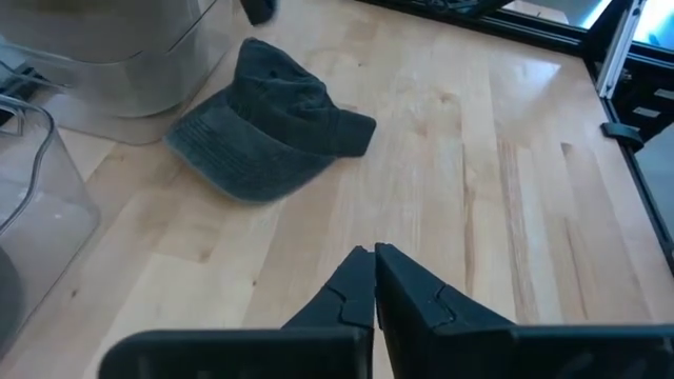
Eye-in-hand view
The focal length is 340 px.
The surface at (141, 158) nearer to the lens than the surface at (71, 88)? No.
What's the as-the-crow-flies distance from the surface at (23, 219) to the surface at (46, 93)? 23.9 cm.
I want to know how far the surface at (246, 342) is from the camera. 3.6 cm.
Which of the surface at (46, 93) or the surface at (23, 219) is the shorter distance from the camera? The surface at (23, 219).
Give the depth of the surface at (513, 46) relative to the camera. 61.2 cm.
